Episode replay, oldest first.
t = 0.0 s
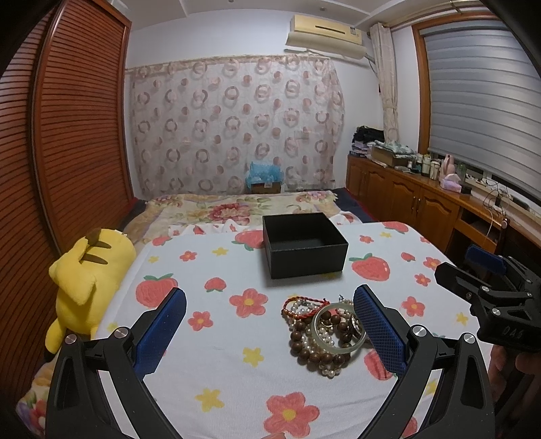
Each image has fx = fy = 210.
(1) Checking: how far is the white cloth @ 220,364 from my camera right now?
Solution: about 200 millimetres
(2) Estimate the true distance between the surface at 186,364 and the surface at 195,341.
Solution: about 36 millimetres
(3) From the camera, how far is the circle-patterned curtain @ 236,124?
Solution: about 1925 millimetres
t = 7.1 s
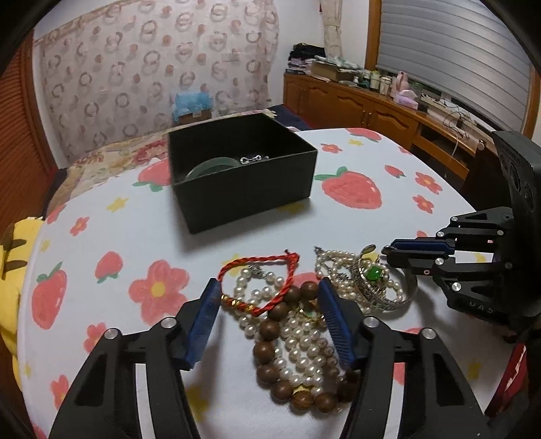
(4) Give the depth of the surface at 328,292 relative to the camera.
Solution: about 99 millimetres
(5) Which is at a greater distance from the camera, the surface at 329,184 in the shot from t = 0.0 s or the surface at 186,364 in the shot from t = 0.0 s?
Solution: the surface at 329,184 in the shot from t = 0.0 s
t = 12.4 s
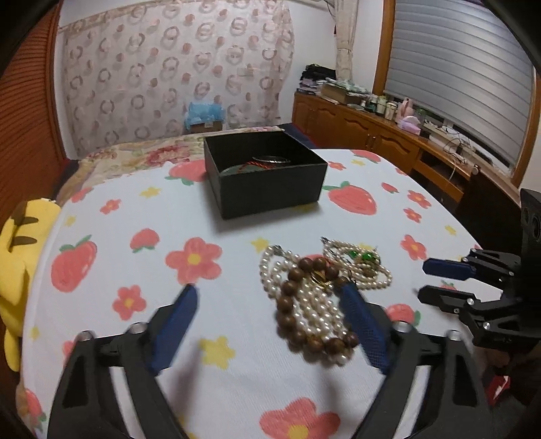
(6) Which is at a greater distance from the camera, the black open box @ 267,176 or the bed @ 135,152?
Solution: the bed
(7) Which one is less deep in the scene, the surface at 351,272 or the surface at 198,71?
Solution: the surface at 351,272
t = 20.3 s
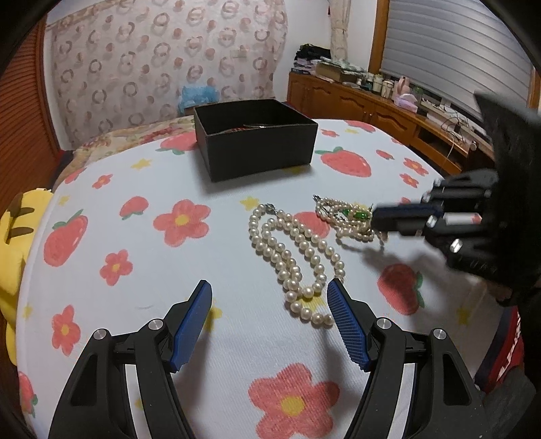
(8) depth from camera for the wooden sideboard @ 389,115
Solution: about 1081 millimetres
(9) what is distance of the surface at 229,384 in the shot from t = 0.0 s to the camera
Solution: about 177 millimetres
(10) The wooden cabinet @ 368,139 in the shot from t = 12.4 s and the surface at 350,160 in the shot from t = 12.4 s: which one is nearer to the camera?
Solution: the surface at 350,160 in the shot from t = 12.4 s
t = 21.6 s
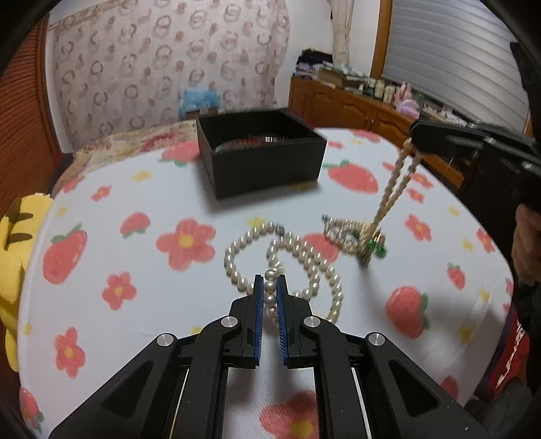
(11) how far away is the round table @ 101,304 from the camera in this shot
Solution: about 121 millimetres
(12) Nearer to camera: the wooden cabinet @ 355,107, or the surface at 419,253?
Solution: the surface at 419,253
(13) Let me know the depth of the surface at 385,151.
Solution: about 363 millimetres
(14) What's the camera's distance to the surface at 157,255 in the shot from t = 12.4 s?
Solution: about 185 millimetres
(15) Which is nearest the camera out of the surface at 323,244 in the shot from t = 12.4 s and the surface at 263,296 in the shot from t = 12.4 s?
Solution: the surface at 263,296 in the shot from t = 12.4 s
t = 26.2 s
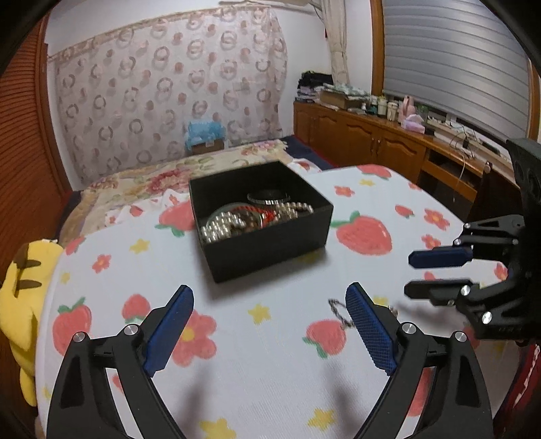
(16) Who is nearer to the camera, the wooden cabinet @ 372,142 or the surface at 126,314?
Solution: the surface at 126,314
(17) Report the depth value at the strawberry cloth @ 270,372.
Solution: about 132 millimetres
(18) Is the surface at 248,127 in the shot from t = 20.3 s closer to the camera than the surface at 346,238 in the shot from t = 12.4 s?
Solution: no
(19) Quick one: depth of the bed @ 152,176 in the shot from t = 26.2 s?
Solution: about 1073 millimetres
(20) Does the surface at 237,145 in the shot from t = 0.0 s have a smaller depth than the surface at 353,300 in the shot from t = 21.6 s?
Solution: no
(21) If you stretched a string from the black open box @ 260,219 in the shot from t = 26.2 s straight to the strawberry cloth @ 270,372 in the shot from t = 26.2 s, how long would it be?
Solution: about 157 millimetres
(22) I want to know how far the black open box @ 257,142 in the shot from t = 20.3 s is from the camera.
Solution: about 202 millimetres
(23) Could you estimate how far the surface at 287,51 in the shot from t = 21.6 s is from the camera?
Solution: about 1577 millimetres
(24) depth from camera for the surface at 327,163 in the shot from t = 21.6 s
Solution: about 287 millimetres
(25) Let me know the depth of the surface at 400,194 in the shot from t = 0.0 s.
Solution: about 1474 millimetres
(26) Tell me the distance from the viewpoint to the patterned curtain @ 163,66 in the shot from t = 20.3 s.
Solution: about 1253 millimetres
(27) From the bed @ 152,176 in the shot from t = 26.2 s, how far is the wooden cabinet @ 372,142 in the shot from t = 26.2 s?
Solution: about 1501 millimetres
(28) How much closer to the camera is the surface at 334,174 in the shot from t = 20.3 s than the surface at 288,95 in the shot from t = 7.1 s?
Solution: 1650 millimetres
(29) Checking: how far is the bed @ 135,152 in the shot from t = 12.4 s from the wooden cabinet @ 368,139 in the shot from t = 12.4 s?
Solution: about 1599 millimetres
